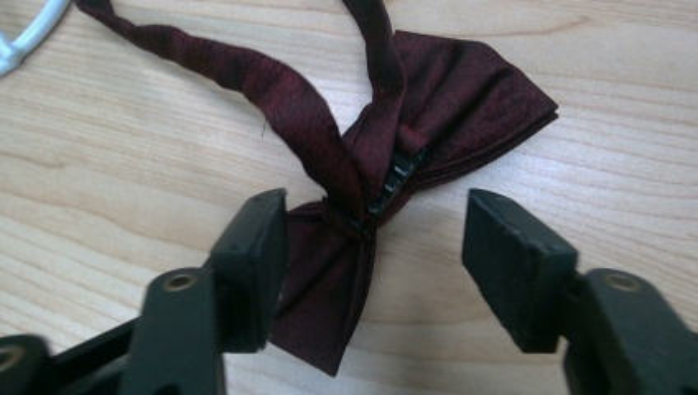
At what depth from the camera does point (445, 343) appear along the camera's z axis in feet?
0.411

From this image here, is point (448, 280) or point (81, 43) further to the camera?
point (81, 43)

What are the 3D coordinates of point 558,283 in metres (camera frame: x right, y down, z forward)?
(0.041, 0.017, 0.069)

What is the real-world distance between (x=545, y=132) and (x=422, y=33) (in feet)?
0.180

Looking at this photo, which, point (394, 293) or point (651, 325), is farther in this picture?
point (394, 293)

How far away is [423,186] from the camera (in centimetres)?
11.6

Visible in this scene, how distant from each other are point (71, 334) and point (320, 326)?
111 mm

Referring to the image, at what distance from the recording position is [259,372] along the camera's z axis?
13.3 cm

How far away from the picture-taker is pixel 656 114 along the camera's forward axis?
119 millimetres

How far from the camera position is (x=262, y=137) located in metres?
0.136

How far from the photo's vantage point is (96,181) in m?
0.145

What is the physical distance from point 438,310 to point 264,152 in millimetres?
86

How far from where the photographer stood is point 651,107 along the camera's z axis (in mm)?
120

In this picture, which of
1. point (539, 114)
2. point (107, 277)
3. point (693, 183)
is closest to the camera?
point (539, 114)

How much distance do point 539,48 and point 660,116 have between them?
0.046 meters

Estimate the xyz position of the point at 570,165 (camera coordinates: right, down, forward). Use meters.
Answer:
(0.076, -0.011, 0.122)

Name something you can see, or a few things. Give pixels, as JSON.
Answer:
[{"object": "tie", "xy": [428, 106]}]

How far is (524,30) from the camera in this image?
12.5 cm
